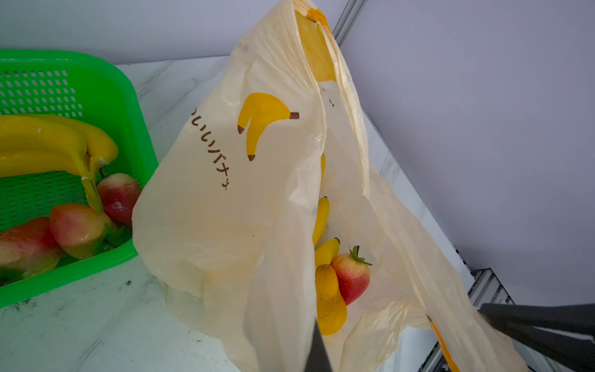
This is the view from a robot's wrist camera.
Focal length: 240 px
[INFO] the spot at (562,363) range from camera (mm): 135
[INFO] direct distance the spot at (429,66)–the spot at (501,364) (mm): 581
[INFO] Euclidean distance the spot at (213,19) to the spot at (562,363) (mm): 620
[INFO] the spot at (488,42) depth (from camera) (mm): 457
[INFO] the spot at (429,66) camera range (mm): 550
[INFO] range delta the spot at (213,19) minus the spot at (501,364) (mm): 339
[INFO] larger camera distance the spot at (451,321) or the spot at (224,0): spot at (224,0)
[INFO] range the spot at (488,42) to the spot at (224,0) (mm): 519
